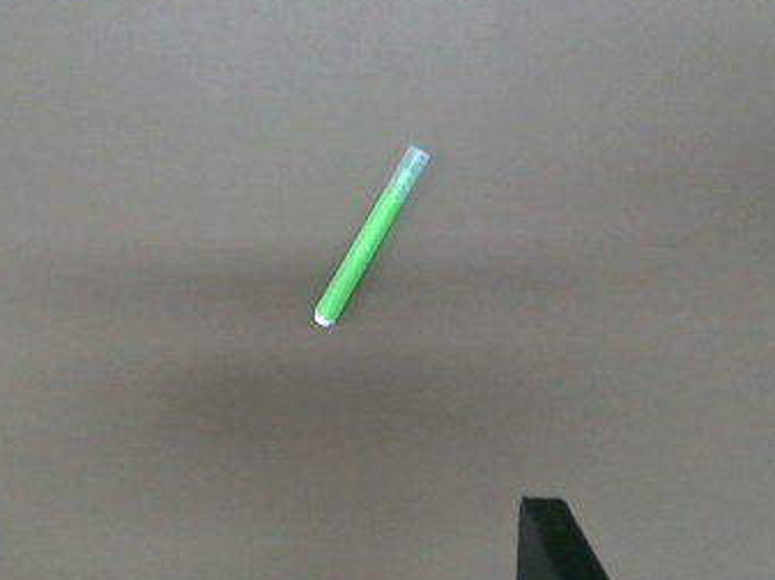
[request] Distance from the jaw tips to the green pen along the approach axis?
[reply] 417 mm.
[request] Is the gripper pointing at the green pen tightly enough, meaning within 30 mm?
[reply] No.
